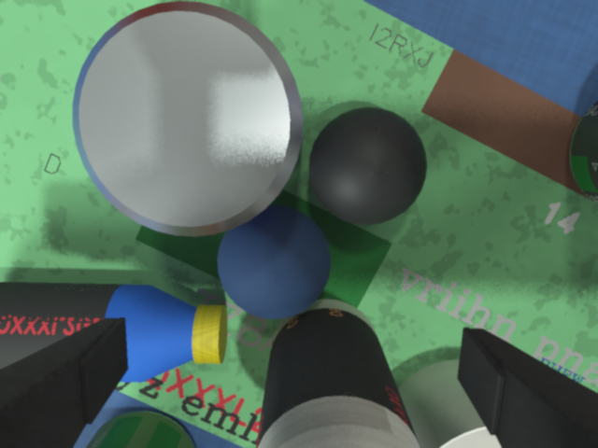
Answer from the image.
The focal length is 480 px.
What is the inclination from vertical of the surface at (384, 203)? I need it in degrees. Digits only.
55
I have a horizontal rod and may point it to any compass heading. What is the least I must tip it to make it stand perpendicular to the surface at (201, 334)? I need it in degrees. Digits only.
68
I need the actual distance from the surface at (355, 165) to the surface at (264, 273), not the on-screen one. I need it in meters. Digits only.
0.062
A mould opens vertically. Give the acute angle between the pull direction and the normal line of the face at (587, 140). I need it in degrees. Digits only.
90
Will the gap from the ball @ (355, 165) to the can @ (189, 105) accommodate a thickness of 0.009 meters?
No
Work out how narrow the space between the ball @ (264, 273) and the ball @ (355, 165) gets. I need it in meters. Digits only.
0.009
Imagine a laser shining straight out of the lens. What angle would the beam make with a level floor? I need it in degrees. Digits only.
80
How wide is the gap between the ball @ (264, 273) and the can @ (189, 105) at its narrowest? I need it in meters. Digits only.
0.004
